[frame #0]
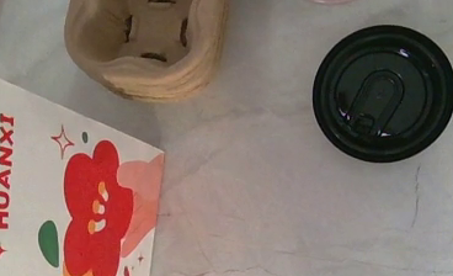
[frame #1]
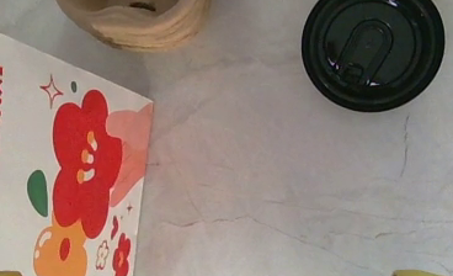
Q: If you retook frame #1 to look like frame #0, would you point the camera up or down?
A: Up.
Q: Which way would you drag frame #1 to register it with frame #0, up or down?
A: Down.
